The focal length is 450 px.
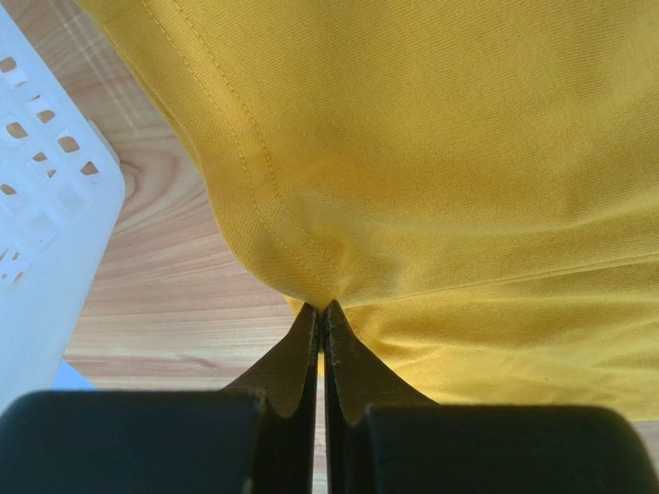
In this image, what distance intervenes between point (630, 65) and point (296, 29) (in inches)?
3.02

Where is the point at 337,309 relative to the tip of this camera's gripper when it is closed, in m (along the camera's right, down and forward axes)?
(0.005, -0.002, -0.017)

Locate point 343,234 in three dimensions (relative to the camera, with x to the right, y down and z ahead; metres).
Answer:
(0.004, -0.004, 0.146)

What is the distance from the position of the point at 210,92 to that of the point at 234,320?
11.3 cm

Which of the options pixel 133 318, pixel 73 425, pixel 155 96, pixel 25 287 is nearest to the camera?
pixel 73 425

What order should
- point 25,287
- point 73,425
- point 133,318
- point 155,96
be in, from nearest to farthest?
point 73,425 < point 25,287 < point 155,96 < point 133,318

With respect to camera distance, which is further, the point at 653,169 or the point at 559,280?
the point at 559,280

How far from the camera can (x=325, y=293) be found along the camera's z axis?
0.513 ft

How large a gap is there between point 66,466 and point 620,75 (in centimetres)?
12.3

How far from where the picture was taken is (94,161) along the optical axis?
0.446 feet

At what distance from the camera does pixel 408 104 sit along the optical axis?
11.5 cm

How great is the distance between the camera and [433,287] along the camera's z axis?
15.0cm

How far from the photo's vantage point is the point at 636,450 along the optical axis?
0.03m

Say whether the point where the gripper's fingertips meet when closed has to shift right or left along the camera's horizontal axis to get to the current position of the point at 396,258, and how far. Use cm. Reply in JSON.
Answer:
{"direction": "right", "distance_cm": 2.4}

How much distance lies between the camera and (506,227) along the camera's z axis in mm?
131

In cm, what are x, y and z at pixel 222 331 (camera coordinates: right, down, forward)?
(-5.1, 4.1, 21.3)

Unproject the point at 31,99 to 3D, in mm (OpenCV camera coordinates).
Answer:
(-79, -39, 117)

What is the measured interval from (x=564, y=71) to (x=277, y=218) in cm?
8.8

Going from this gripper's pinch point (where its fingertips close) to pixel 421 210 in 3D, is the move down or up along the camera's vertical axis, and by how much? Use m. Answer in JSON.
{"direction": "up", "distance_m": 0.031}

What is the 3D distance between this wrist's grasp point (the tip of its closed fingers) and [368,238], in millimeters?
28

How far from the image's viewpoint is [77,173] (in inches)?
5.04

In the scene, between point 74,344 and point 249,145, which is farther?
point 74,344

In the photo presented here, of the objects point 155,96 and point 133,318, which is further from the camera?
point 133,318

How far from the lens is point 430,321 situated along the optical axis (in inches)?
6.44

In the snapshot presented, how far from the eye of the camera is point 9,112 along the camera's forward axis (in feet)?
0.36

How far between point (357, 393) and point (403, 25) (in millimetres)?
82

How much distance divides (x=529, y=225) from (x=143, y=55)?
0.389 feet
